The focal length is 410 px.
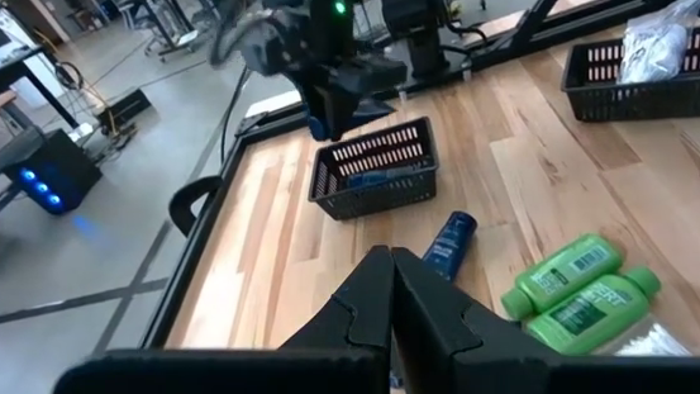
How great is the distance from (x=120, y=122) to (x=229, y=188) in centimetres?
437.1

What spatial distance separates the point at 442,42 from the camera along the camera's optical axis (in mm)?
737

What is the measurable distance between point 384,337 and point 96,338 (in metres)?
2.313

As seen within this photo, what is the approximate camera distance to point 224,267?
0.536 metres

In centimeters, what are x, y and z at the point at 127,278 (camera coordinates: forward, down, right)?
(223.4, 44.5, -122.2)

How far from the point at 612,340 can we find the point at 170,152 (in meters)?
3.607

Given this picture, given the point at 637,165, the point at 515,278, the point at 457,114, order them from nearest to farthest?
the point at 515,278 < the point at 637,165 < the point at 457,114

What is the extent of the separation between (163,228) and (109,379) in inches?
106.88

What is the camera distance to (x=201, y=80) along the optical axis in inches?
187.11

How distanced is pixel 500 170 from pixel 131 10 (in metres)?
6.459

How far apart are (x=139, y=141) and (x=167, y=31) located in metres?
2.650

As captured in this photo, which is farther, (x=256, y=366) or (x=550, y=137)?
(x=550, y=137)

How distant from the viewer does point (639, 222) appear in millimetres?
362

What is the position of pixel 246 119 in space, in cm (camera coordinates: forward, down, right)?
(84.6, -15.9, -21.3)

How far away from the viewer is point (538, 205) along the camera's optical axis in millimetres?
421

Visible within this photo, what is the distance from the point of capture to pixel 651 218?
0.361m

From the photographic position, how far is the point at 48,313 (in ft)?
7.371

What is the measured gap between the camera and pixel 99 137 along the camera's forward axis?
4005 millimetres

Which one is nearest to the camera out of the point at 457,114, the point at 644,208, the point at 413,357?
the point at 413,357

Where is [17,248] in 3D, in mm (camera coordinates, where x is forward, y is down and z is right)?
(3044, 389, -2496)

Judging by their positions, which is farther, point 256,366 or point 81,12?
point 81,12

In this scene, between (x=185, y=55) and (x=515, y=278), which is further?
(x=185, y=55)

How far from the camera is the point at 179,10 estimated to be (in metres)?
5.700
